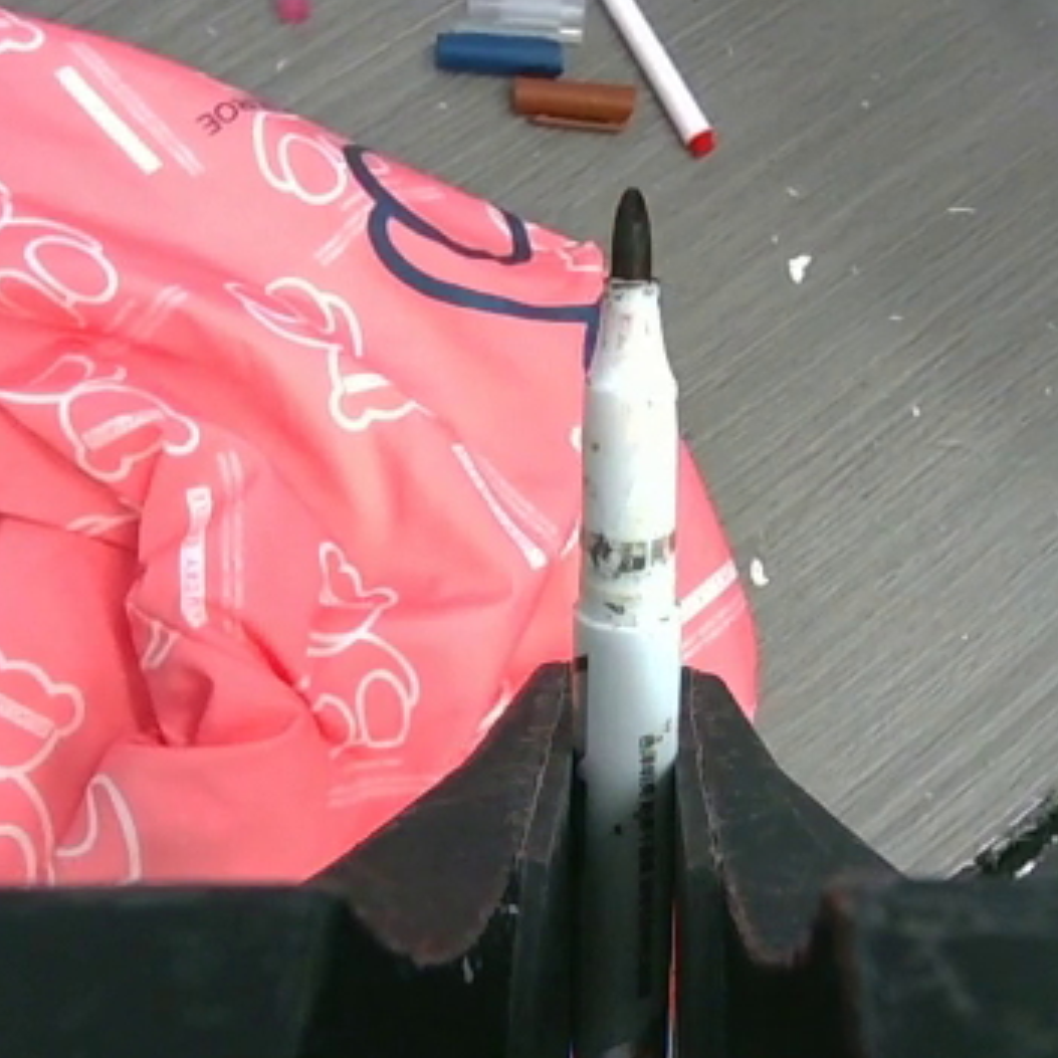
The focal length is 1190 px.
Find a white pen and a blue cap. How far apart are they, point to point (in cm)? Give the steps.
White pen: at (628, 426), depth ≈ 9.7 cm
Blue cap: at (483, 52), depth ≈ 38.9 cm
Difference in the image plane ≈ 16.3 cm
Depth difference = 38.9 − 9.7 = 29.2 cm
Distance = √(difference in the image plane² + depth difference²) = √(16.3² + 29.2²) = 33.4 cm
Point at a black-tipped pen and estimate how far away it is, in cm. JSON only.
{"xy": [628, 254], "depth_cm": 9.6}
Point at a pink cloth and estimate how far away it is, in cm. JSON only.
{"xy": [206, 390], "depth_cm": 31.3}
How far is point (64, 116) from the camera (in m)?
0.344
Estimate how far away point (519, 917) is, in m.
0.078
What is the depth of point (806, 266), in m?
0.403
